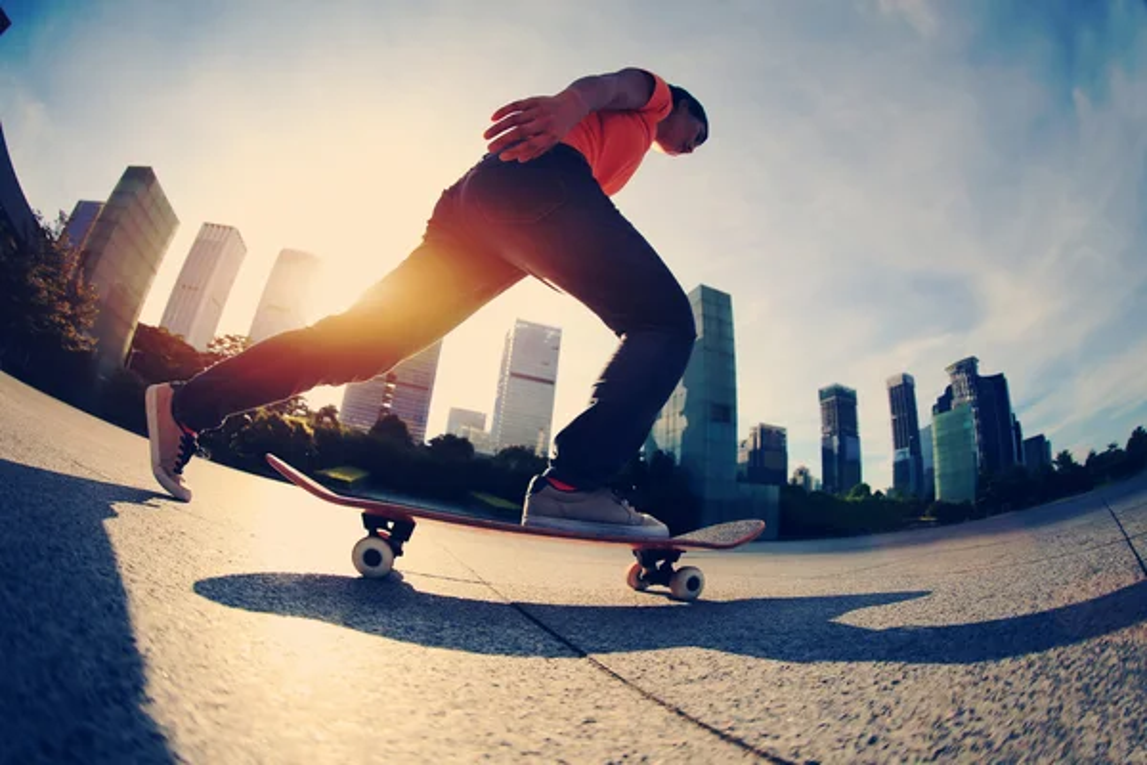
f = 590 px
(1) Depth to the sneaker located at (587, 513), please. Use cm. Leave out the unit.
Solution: 101.0
